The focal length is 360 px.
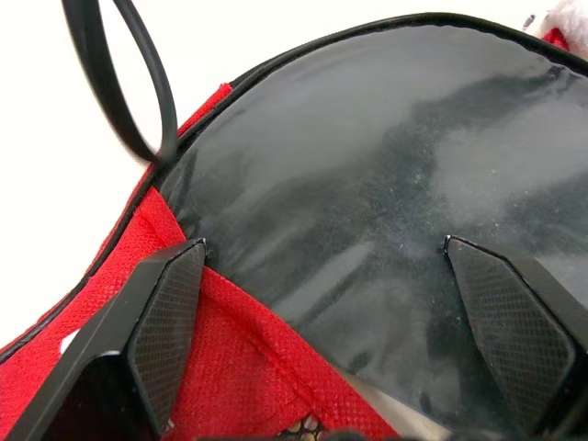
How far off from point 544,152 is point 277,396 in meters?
0.11

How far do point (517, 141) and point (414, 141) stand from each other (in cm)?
3.5

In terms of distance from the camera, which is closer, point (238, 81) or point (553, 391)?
point (553, 391)

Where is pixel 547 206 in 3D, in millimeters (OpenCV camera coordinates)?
(78, -4, 108)

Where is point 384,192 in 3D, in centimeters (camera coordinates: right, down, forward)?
(2.9, -0.9, 11.2)

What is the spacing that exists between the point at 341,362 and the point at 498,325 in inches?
1.46

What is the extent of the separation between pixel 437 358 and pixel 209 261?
0.217 feet

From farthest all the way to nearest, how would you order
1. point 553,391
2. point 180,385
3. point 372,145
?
point 372,145 → point 180,385 → point 553,391

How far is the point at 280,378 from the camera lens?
0.09m

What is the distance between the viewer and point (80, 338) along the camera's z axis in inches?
2.38

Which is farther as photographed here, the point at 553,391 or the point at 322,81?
the point at 322,81

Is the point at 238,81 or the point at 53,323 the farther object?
the point at 238,81

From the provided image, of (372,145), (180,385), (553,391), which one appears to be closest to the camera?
(553,391)

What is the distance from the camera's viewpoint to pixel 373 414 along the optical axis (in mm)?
77

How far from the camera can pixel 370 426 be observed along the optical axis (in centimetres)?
7.6

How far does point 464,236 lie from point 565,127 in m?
0.06

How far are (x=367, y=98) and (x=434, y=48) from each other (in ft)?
0.13

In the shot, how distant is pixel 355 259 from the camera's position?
0.10m

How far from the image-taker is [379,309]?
0.10 metres

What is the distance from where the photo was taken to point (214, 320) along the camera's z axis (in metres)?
0.09

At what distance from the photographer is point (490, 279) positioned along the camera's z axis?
0.08 metres

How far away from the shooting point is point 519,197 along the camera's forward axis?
0.362 feet

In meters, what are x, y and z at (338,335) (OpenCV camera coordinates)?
(0.013, 0.030, 0.093)
